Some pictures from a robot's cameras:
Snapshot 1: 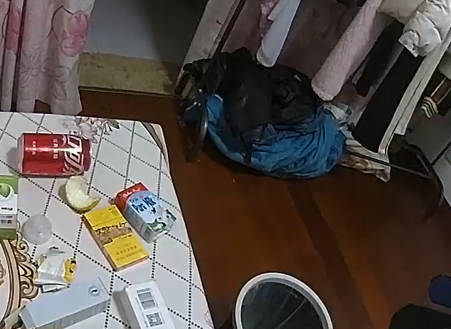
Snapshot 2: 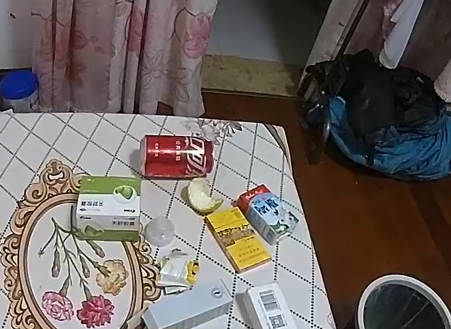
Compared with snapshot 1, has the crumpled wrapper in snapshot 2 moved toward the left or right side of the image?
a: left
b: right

b: right

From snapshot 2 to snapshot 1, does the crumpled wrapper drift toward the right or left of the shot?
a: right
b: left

b: left

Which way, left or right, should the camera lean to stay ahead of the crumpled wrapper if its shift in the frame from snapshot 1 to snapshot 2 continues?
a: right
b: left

a: right

